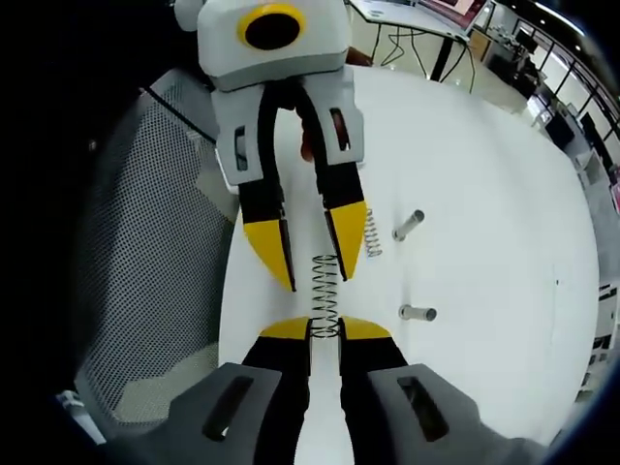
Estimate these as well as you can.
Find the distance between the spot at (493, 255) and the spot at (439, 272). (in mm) 106mm
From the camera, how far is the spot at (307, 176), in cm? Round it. 25cm
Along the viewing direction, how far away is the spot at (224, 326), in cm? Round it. 19cm
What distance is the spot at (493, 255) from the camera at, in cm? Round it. 21cm
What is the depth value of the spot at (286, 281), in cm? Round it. 12cm
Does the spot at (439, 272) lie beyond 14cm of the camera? yes
